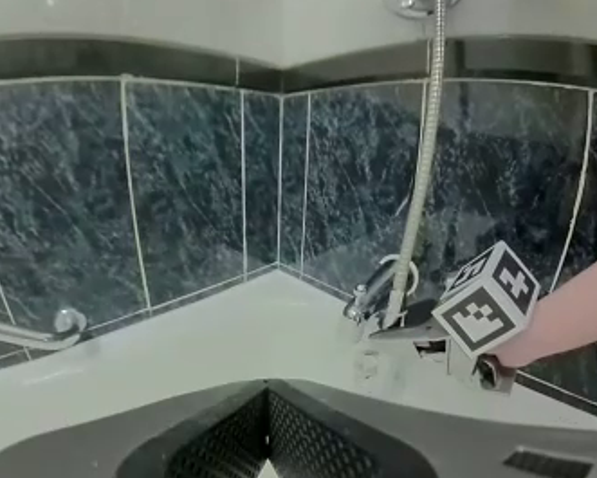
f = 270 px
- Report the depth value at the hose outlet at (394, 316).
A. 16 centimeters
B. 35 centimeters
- B
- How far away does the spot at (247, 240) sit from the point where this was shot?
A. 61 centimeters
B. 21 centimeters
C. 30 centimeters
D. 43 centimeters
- A
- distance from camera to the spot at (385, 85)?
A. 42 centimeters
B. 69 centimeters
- A
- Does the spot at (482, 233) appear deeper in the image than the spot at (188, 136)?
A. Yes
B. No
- B
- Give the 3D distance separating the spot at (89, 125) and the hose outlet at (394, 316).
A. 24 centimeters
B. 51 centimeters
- B
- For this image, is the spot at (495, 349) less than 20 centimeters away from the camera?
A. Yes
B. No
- B
